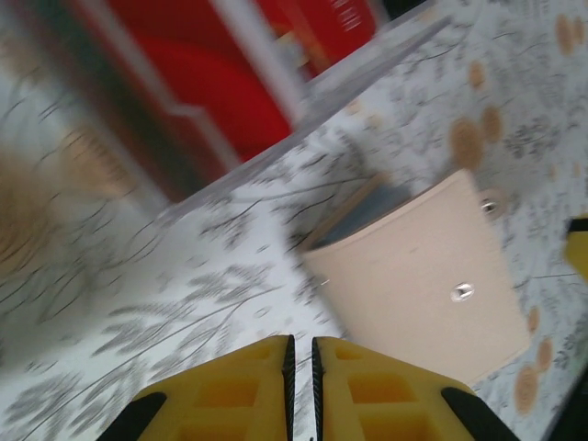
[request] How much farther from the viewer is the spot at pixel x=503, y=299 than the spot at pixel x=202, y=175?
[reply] By about 0.054 m.
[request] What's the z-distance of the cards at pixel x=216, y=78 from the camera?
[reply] It's roughly 0.098 m from the lens.
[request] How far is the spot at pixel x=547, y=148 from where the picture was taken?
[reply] It's roughly 0.317 m from the lens.
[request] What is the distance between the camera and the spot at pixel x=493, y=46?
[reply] About 0.271 m.
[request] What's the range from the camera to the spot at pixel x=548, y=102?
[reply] It's 0.321 m away.
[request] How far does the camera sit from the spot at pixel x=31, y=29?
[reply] That's 0.103 m.
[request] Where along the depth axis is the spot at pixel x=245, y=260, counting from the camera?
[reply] 0.152 m.
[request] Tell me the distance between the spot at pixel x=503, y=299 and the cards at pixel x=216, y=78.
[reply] ~0.159 m
